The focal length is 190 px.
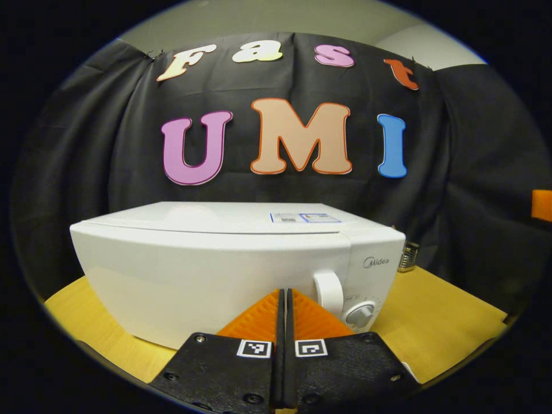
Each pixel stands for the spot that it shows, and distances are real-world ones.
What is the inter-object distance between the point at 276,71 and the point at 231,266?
76.9 cm

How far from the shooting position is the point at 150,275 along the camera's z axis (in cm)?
13.5

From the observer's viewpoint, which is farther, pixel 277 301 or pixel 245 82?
pixel 245 82

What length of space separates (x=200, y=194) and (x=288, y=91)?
514 millimetres

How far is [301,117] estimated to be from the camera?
1.775 feet

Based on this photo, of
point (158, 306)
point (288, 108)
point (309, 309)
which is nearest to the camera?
point (309, 309)

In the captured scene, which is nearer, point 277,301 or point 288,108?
point 277,301

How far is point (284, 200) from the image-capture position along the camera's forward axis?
0.58 metres

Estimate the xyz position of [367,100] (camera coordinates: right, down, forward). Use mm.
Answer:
(358, -484, 547)

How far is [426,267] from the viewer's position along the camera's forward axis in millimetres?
699

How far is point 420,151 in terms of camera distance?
0.58 meters

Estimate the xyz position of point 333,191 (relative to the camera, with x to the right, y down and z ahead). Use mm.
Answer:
(191, -58, 585)

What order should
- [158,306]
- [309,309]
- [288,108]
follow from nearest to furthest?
[309,309], [158,306], [288,108]

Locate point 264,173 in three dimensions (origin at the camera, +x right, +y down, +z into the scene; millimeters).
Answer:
(-37, -117, 563)

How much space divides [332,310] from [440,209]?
36.68 inches

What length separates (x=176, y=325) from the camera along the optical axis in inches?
5.78

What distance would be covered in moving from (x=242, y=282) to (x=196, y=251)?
1.88 inches

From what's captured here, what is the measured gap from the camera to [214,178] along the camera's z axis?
57.3 centimetres

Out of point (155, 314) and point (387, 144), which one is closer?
point (155, 314)

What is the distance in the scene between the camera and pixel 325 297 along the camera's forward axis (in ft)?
0.42

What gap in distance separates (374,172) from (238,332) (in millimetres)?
670

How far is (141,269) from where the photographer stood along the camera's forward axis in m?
0.13

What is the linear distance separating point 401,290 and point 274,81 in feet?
2.87
